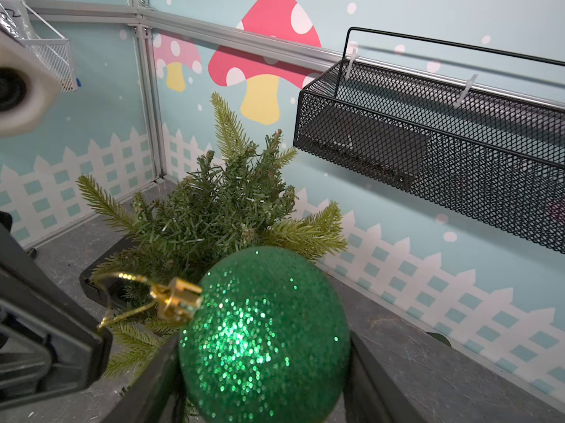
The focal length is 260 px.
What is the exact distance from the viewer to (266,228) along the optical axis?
199mm

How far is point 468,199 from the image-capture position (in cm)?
30.6

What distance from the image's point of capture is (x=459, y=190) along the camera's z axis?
30.6cm

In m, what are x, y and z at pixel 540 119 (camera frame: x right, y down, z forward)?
(0.336, -0.113, 0.356)

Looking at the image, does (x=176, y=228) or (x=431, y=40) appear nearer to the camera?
(x=176, y=228)

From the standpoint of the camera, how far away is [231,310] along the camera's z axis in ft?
0.24

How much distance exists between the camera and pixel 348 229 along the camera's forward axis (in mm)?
613

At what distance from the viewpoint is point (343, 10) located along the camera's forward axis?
431 mm

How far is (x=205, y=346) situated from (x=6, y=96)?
11.7 cm

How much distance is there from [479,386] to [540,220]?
394mm

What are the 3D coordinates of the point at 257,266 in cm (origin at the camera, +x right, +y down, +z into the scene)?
(-0.8, 1.6, 8.1)

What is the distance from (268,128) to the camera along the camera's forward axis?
597 millimetres

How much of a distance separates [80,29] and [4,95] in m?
0.63

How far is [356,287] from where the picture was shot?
64.6 centimetres

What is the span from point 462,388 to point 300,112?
0.56 m

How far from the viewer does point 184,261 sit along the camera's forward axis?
0.21 metres

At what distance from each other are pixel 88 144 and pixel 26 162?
13.5 cm

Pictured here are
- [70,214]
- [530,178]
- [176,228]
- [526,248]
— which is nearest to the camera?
[176,228]

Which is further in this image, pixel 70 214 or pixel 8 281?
pixel 70 214

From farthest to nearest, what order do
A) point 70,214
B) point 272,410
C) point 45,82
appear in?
point 70,214 > point 45,82 > point 272,410

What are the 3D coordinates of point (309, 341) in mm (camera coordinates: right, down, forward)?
(7, 34, 73)

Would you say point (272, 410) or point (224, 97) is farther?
point (224, 97)

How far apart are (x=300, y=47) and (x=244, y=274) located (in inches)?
18.88
